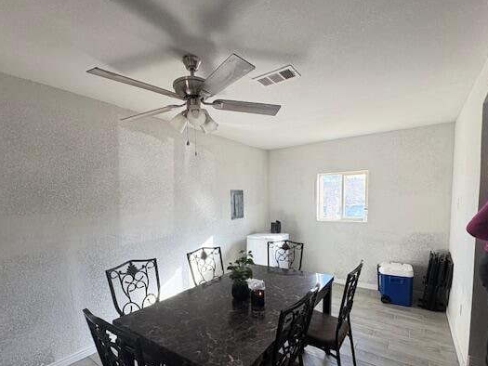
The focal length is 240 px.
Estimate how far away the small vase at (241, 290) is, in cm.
182.7
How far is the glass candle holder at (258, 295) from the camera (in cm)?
174.0
